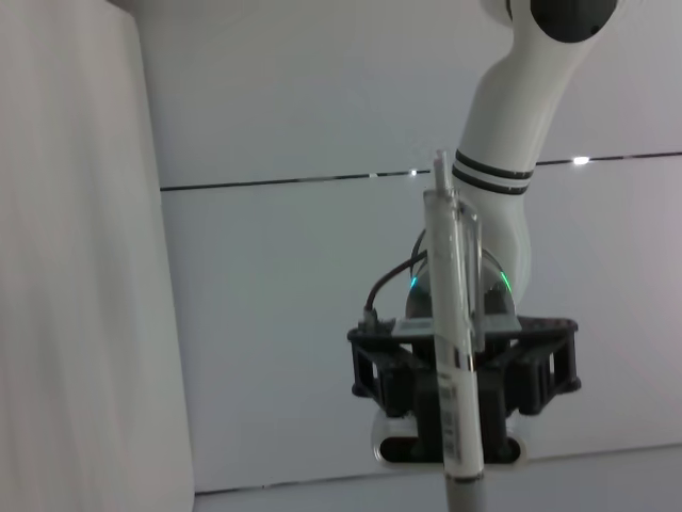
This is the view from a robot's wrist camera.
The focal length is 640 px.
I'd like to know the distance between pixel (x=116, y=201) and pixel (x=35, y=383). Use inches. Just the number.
9.5
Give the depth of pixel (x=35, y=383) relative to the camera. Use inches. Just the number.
14.6
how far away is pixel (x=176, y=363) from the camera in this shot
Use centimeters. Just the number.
79.3
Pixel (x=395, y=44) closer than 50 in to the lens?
yes
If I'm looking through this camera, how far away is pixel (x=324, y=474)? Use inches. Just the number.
35.1
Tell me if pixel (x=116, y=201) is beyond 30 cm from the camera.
yes
